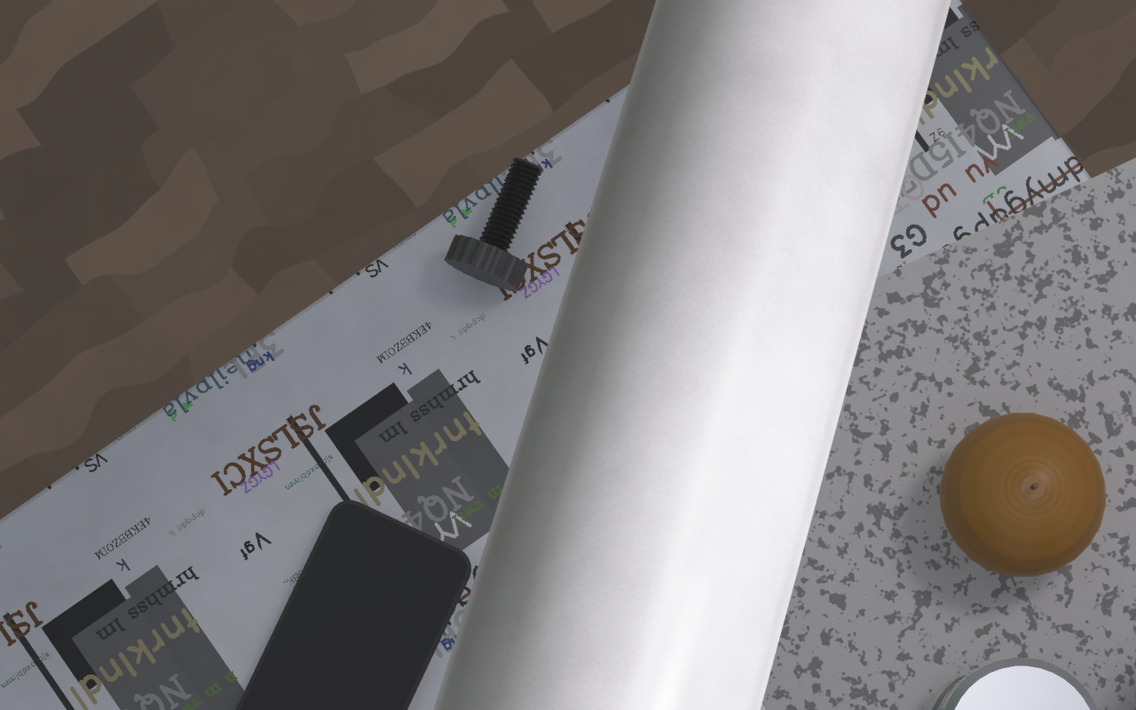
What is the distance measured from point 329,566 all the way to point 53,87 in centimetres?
81.8

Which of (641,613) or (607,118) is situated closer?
(641,613)

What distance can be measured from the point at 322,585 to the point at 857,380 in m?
0.28

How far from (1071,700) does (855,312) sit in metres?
0.61

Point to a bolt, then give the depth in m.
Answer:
(499, 233), 1.617 m

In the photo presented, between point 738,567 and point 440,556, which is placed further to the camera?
point 440,556

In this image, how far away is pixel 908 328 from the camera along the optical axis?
1.64 m

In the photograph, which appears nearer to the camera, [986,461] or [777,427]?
[777,427]

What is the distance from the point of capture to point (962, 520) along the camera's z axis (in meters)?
1.57

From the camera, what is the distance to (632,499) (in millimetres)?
879

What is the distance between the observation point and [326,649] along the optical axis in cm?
160.5

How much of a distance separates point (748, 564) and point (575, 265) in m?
0.11

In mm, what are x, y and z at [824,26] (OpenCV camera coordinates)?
(72, -92, 943)

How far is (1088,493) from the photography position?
1.56m

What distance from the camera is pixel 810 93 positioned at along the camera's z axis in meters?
0.93

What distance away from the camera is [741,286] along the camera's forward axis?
90.7cm

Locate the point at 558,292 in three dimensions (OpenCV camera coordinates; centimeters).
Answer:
(-0.5, -3.0, 163.8)

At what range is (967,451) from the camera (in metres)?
1.57
